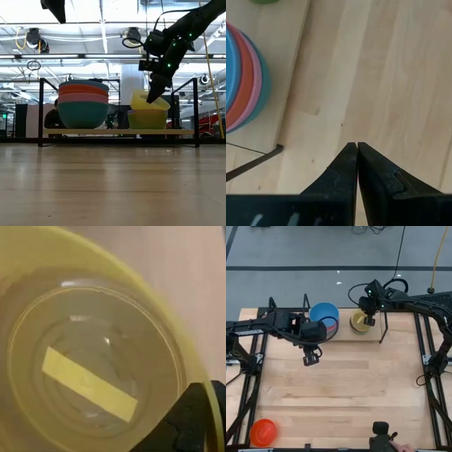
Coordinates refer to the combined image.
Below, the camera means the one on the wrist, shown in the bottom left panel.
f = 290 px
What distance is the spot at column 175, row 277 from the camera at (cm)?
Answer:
Approx. 20.5 cm
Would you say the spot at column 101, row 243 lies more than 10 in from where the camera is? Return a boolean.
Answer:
False
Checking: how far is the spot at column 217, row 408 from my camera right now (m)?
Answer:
Approx. 0.079 m
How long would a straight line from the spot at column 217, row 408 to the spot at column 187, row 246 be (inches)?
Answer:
Approx. 6.3 in
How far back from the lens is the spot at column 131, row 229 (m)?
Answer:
Approx. 0.209 m
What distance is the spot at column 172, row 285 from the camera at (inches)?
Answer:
Approx. 8.0 in
